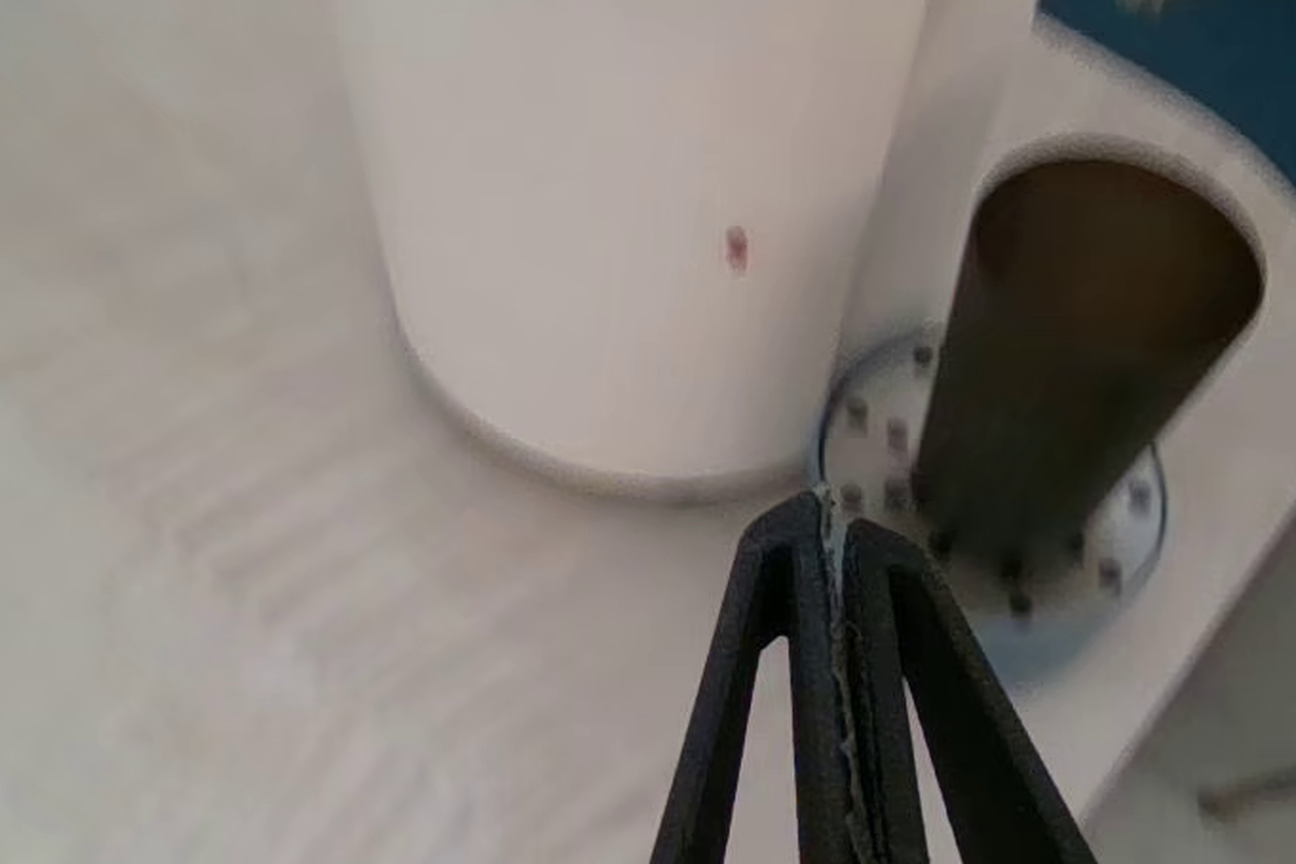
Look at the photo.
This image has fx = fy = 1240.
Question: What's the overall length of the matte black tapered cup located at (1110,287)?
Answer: 11.8 cm.

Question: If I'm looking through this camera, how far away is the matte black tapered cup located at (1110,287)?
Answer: Around 36.2 cm.

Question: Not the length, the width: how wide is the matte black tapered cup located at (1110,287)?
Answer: That'd be about 6.8 cm.

